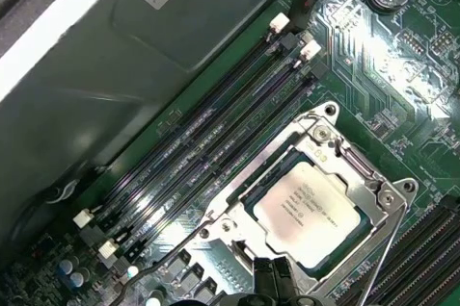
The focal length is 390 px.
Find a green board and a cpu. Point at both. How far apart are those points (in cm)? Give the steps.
Green board: at (413, 56), depth ≈ 19.9 cm
Cpu: at (307, 202), depth ≈ 19.2 cm
Gap in the image plane ≈ 9.4 cm
Depth gap = 19.9 - 19.2 = 0.7 cm
Straight-line distance = sqrt(gap in the image plane^2 + depth gap^2) = sqrt(9.4^2 + 0.7^2) = 9.4 cm
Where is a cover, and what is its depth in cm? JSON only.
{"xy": [268, 169], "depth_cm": 19.5}
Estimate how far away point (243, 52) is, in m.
0.207
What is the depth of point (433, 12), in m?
0.199
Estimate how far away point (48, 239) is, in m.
0.215
